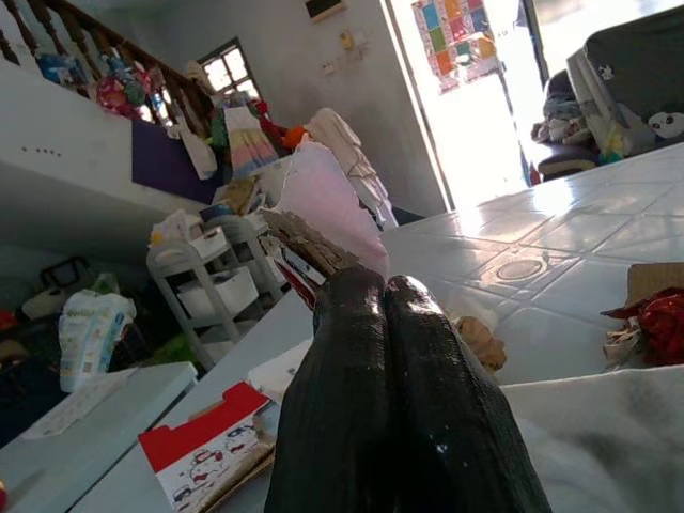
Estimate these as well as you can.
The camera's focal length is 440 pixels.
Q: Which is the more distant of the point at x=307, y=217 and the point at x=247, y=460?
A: The point at x=247, y=460.
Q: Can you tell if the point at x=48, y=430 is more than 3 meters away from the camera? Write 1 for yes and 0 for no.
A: 0
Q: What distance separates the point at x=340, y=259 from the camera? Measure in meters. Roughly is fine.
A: 0.11 meters.
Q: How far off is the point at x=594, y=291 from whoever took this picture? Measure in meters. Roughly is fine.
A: 0.38 meters.
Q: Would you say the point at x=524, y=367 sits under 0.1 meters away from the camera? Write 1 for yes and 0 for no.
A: 0
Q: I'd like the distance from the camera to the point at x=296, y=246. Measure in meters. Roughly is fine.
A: 0.12 meters.
